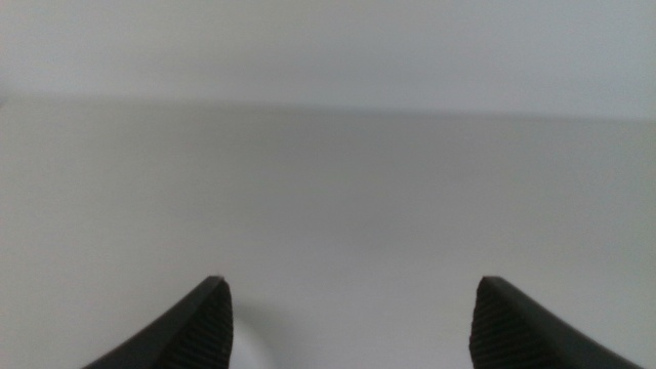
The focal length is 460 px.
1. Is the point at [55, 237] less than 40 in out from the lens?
Yes
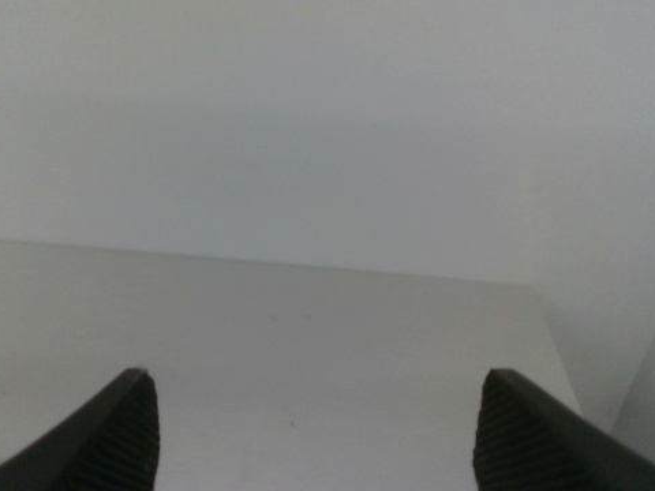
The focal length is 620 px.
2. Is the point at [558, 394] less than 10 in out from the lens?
No
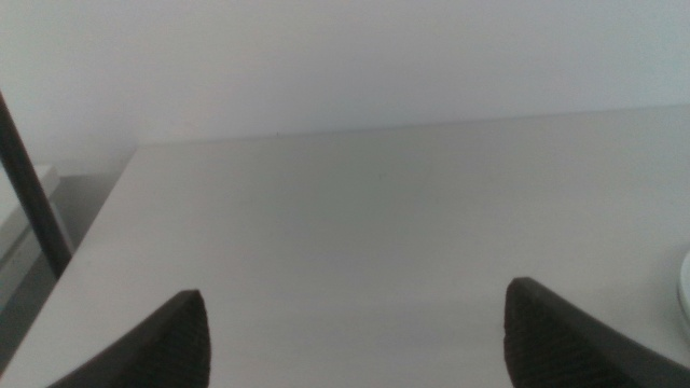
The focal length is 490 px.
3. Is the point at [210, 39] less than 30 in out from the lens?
Yes
